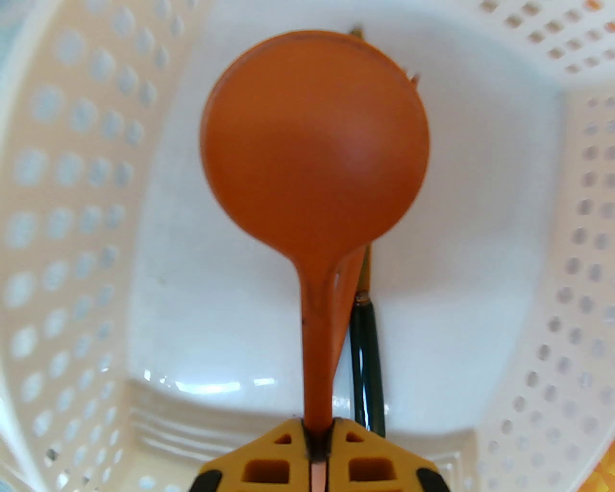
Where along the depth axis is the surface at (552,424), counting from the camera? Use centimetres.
10 centimetres
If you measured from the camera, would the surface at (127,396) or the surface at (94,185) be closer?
The surface at (94,185)
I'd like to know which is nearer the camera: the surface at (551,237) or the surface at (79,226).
The surface at (79,226)
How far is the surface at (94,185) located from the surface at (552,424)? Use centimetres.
20 centimetres
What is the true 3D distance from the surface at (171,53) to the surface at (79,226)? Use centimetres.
7 centimetres
